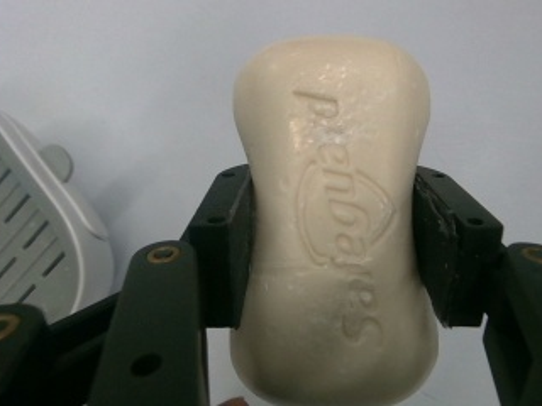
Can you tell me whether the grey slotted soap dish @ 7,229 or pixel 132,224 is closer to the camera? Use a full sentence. Of the two, the grey slotted soap dish @ 7,229 and pixel 132,224, the one nearest the camera is the grey slotted soap dish @ 7,229.
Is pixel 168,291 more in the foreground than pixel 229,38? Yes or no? yes
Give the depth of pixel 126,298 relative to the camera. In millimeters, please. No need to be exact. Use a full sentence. From where the picture was taken, pixel 126,298 is about 65 mm away.
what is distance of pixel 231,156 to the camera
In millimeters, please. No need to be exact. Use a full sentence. Pixel 231,156 sits 213 mm from the camera.
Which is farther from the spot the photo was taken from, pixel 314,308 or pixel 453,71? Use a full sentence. Given pixel 314,308 and pixel 453,71, the farther one from the lens is pixel 453,71.
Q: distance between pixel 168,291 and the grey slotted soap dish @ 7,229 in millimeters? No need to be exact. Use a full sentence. The straight-line distance between pixel 168,291 and the grey slotted soap dish @ 7,229 is 157 mm.
